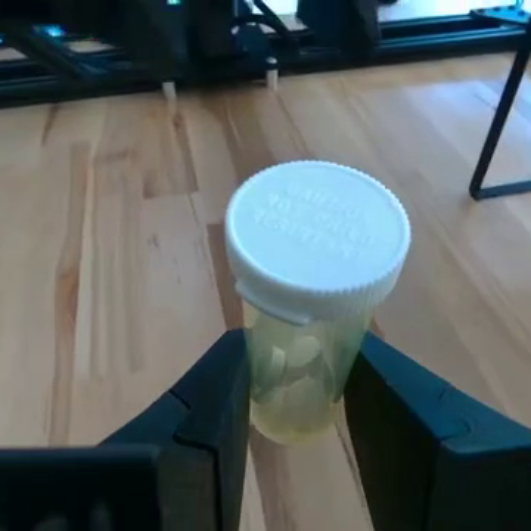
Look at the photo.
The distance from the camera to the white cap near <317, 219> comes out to 71 millimeters.
